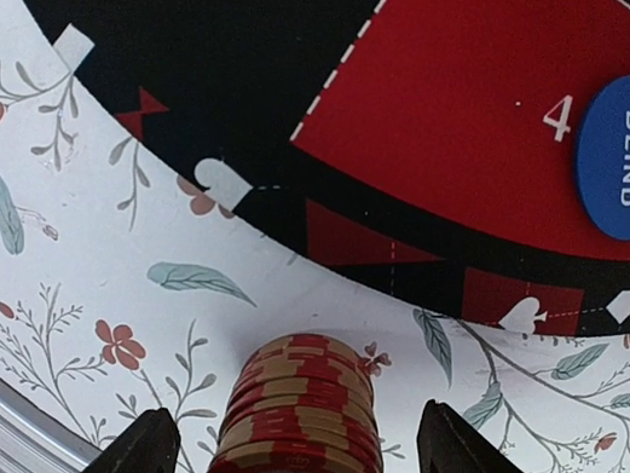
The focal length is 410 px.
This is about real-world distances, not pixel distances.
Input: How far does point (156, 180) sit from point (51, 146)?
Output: About 3.6 centimeters apart.
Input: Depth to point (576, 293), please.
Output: Point (576, 293) sits about 11.0 centimeters away.
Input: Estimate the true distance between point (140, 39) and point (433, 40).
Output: It comes to 7.4 centimeters.
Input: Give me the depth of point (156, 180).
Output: 10.5 centimeters from the camera.
